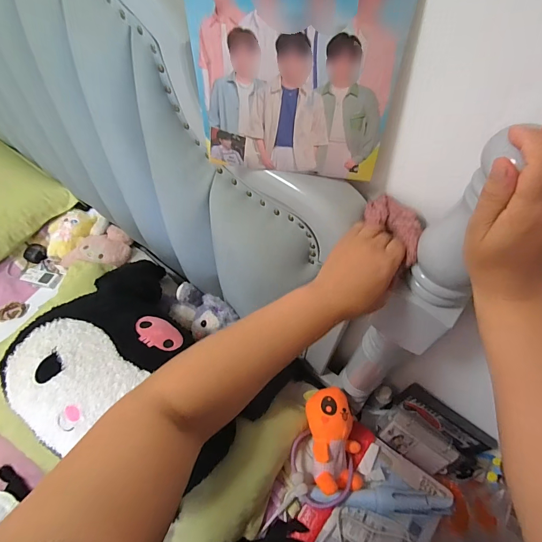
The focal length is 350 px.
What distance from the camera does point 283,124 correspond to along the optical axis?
391mm

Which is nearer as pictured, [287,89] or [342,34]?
[342,34]

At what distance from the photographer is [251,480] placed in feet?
2.31

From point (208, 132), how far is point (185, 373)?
0.933 feet

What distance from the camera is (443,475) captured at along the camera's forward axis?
759 mm

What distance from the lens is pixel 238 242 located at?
0.61 metres

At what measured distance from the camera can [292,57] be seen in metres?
0.34

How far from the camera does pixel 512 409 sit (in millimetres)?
264

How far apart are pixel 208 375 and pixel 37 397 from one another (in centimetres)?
45.0

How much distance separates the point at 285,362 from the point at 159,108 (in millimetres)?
430

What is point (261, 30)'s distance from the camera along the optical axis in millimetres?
325

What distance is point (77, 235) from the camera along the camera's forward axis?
3.569ft

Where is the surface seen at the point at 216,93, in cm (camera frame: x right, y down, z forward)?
(-6.1, -19.6, 38.2)

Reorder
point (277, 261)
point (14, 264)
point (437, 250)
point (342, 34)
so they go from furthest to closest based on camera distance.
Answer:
point (14, 264), point (277, 261), point (437, 250), point (342, 34)

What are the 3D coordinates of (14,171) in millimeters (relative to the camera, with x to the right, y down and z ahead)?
(-768, -298, 1036)

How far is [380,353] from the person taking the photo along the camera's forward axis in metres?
0.57

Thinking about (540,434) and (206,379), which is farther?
(206,379)

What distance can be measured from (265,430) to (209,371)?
1.633 feet

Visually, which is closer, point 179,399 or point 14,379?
point 179,399

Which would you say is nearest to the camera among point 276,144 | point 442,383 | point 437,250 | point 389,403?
point 437,250

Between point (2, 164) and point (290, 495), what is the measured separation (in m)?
1.20

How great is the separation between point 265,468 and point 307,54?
0.73 m

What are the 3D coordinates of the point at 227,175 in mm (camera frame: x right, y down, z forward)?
(-70, -153, 558)
